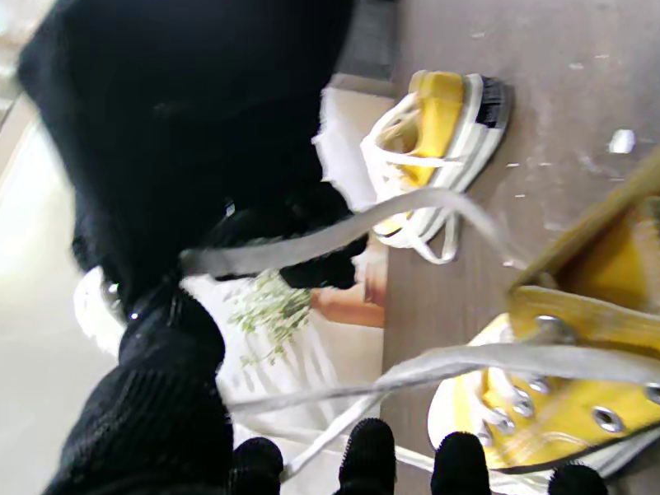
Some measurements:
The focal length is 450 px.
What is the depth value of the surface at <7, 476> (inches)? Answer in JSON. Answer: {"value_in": 18.1}
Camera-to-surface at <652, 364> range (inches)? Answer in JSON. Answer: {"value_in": 3.9}
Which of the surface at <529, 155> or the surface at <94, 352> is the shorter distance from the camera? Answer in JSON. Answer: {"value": "surface at <529, 155>"}
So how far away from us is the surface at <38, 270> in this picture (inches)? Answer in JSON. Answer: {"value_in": 21.8}
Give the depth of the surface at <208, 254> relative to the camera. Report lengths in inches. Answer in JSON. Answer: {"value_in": 4.7}
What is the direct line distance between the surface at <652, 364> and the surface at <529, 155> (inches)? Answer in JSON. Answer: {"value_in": 7.8}
